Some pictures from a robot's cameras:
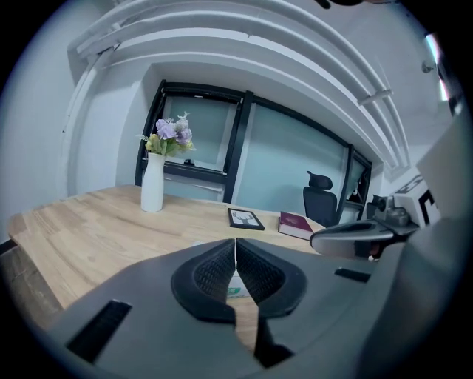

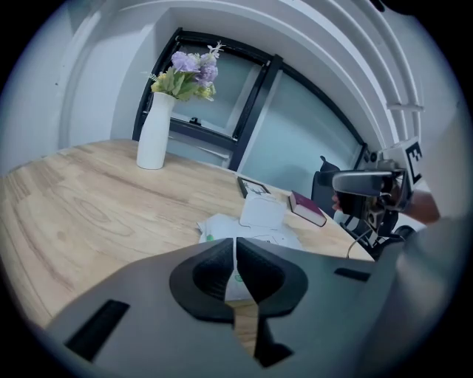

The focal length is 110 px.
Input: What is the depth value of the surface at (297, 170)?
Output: approx. 110.9 cm
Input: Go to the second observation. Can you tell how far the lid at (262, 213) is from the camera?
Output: approx. 18.0 cm
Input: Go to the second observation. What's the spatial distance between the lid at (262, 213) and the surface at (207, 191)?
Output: approx. 20.2 cm
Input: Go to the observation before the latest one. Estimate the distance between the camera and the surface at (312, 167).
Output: approx. 119.8 cm
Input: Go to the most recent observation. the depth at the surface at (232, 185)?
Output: approx. 45.9 cm
